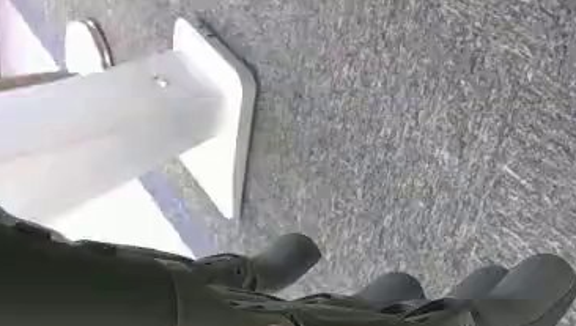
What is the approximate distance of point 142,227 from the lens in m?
1.825

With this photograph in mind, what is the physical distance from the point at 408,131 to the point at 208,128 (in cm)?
46.6

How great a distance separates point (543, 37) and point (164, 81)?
0.753m

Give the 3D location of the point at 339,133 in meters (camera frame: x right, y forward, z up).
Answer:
(0.080, 1.023, 0.045)

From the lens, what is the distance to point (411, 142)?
0.886m

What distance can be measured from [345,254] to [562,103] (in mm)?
508

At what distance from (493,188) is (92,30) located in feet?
4.159

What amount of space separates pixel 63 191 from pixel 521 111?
739mm

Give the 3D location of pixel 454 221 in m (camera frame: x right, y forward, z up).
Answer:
(0.214, 0.852, -0.074)

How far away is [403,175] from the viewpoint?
0.917m

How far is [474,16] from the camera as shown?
2.433ft

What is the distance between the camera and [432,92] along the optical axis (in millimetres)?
831

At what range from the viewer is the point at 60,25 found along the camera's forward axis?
6.685ft

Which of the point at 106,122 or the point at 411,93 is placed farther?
the point at 106,122

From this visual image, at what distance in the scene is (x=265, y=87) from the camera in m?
1.175

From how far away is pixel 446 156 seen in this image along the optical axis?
2.748 feet

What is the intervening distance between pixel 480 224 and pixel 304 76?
1.270 feet

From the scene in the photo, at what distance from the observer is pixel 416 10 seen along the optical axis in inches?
32.20

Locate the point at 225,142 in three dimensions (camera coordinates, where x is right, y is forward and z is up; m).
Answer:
(-0.108, 1.276, 0.038)

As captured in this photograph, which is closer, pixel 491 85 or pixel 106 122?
pixel 491 85
